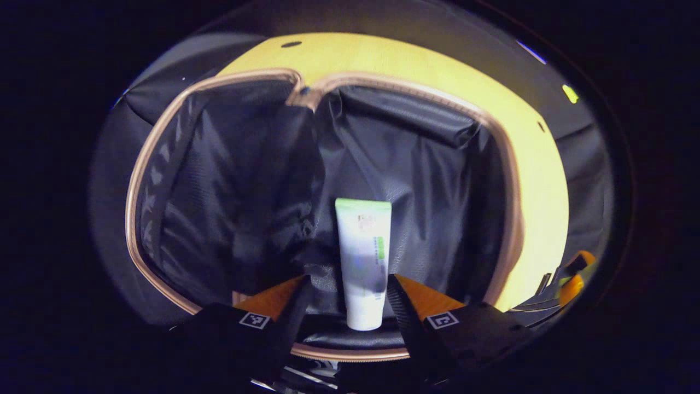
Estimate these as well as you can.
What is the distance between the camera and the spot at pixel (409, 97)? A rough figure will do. 6 inches
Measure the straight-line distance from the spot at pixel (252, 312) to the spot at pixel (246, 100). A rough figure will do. 9 inches
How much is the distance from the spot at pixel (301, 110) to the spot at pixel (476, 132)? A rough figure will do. 9 inches
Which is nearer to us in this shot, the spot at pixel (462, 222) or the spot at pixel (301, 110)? The spot at pixel (301, 110)
